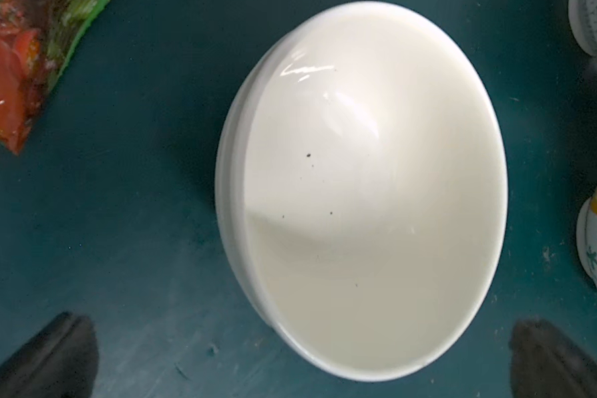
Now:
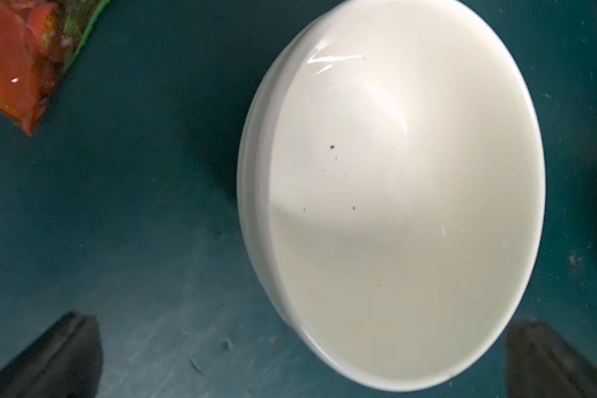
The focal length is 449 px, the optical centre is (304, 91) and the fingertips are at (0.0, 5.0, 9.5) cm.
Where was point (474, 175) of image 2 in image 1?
[442, 177]
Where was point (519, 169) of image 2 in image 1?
[483, 170]
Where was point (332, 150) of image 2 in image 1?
[309, 158]
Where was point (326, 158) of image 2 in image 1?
[303, 166]
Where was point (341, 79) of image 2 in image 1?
[315, 90]
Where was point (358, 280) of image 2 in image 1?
[335, 281]
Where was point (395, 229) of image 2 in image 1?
[370, 231]
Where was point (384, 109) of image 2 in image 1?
[356, 117]
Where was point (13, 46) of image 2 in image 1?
out of view
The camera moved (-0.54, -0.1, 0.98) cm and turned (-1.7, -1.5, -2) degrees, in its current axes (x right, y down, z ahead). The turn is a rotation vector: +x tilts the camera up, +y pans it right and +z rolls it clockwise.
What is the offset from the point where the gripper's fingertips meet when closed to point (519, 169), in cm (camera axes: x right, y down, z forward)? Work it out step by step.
Match in image 1: (483, 170)
Lens distortion: small
With the camera's turn undone = (483, 170) rotated by (1.7, 1.5, 2) degrees = (493, 164)
Disparity in x = 493 - 519 = -26 px
Pixels from centre = 493 - 304 = 189 px
Depth = (focal length * move right - pixels from centre * move ahead) / disparity = (449 * (-0.54) - 189 * 0.98) / (-26) = (-242.46 - 185.22) / (-26) = -427.68 / (-26) = 16.4 cm
Right of the camera ~ 7.9 cm
Down from the camera ~ 2.7 cm
Offset = (right, down, depth) - fingertips = (7.9, 2.7, 16.4) - (0.0, 5.0, 9.5) = (7.9, -2.3, 6.9) cm
Between the fingers? no
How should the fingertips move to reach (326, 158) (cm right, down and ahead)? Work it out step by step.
Match in image 1: (303, 166)
Lens distortion: small
With the camera's turn undone = (303, 166) rotated by (1.7, 1.5, 2) degrees = (312, 153)
Disparity in x = 312 - 326 = -14 px
Pixels from centre = 312 - 304 = 8 px
Depth = (focal length * move right - pixels from centre * move ahead) / disparity = (449 * (-0.54) - 8 * 0.98) / (-14) = (-242.46 - 7.84) / (-14) = -250.3 / (-14) = 17.9 cm
Right of the camera ~ 0.9 cm
Down from the camera ~ 2.5 cm
Offset = (right, down, depth) - fingertips = (0.9, 2.5, 17.9) - (0.0, 5.0, 9.5) = (0.9, -2.5, 8.4) cm
Between the fingers? no
